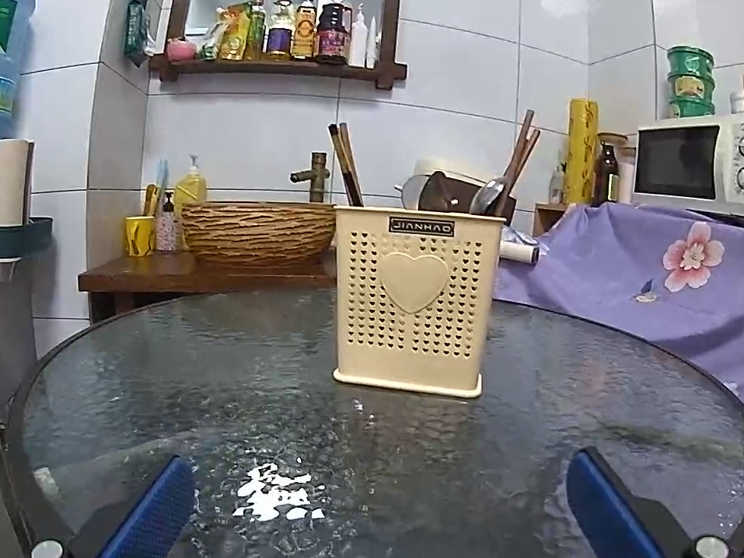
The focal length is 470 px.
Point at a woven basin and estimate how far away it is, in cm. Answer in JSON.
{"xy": [232, 233], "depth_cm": 95.3}
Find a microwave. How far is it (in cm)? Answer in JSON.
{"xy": [696, 164], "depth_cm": 91.7}
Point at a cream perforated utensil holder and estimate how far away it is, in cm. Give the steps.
Location: (413, 274)
Edge pixels: (403, 388), (420, 211)
Size in pixels = √((420 - 403)² + (388 - 211)²) = 178 px
Actual size ≈ 15.6 cm
Depth = focal length × actual size / size in pixels = 470 × 15.6 / 178 = 41.2 cm
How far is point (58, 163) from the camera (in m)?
0.84
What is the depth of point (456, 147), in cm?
143.5
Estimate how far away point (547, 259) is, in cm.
101.3
